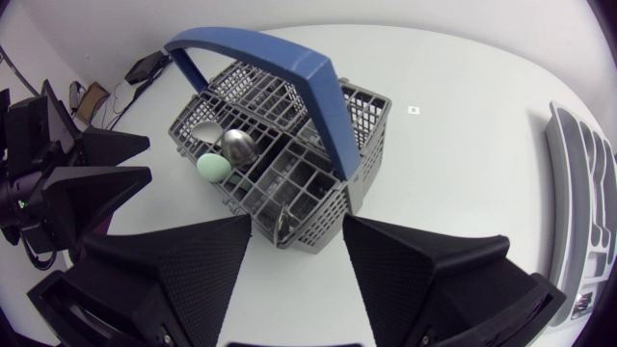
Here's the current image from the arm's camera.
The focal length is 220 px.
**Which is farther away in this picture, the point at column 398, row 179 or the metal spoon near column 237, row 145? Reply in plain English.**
the point at column 398, row 179

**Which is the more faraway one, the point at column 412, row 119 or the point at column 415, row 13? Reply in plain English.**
The point at column 415, row 13 is the more distant one.

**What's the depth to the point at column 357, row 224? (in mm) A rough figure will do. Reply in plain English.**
Depth: 98 millimeters.

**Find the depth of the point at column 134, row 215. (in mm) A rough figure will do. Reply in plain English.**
362 millimeters.

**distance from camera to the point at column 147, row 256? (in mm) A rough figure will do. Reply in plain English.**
The point at column 147, row 256 sits about 39 millimeters away.

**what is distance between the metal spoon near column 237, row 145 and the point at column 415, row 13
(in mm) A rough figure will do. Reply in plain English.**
Just about 499 millimeters.

